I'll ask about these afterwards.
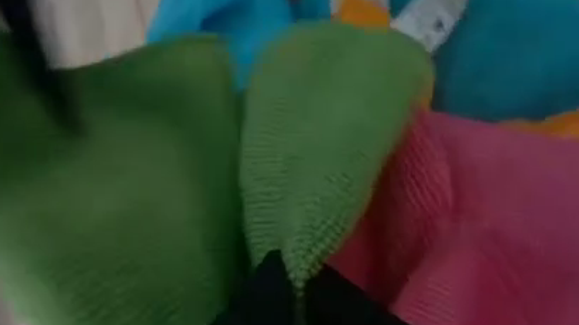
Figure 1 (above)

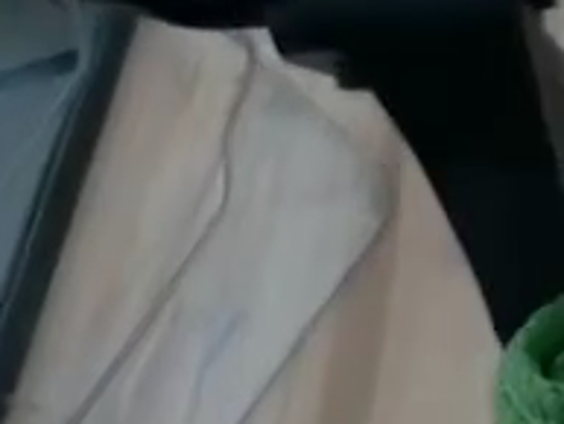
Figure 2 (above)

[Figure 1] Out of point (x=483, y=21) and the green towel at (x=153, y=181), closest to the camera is the green towel at (x=153, y=181).
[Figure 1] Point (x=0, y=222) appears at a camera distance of eleven centimetres.
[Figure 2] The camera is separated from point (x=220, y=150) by fifty-six centimetres.
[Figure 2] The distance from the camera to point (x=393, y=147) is forty-six centimetres.
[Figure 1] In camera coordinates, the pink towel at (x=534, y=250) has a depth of fourteen centimetres.
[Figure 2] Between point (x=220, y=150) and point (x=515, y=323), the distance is forty-five centimetres.
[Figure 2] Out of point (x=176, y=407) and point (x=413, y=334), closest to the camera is point (x=413, y=334).
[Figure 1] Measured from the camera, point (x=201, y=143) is fourteen centimetres away.
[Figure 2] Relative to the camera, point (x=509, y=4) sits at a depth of ten centimetres.
